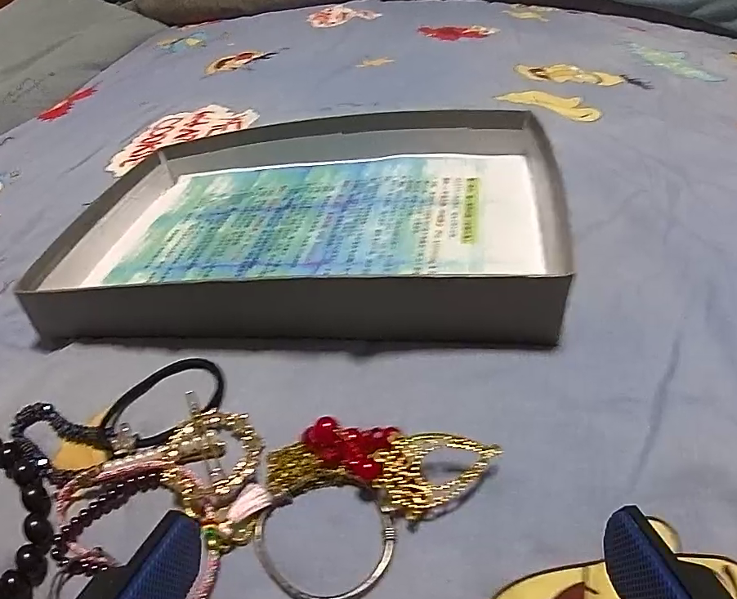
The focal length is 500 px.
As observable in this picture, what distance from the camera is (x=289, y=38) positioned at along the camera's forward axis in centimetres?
78.5

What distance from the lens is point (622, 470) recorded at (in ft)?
0.479

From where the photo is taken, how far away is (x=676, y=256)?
0.237 metres

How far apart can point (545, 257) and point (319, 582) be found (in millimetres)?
182

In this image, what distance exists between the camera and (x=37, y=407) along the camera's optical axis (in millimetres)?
213

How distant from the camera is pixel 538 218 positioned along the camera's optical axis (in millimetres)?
268

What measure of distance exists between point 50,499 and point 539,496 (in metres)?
0.204

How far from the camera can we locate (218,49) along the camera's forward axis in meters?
0.810

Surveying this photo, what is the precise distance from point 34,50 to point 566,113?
1050 millimetres

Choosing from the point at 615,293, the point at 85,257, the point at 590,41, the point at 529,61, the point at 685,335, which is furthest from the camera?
the point at 590,41

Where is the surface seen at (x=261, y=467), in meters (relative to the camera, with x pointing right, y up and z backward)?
(-0.040, -0.060, -0.173)

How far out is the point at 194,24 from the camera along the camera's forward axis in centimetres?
112.3

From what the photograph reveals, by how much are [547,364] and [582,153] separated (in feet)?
0.720

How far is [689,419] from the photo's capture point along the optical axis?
0.510ft

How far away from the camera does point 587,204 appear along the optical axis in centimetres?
28.1

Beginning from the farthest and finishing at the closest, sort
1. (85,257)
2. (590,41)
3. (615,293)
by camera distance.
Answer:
(590,41) → (85,257) → (615,293)

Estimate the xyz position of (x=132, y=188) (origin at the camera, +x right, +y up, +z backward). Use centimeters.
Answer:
(-18.3, 9.2, -35.8)

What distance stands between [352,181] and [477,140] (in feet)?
0.299

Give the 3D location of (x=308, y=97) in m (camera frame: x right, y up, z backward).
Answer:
(-0.066, 0.219, -0.512)

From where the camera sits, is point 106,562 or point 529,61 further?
point 529,61

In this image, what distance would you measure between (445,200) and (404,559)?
8.52 inches

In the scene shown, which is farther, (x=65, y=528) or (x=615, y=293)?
(x=615, y=293)

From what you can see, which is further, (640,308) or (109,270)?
(109,270)
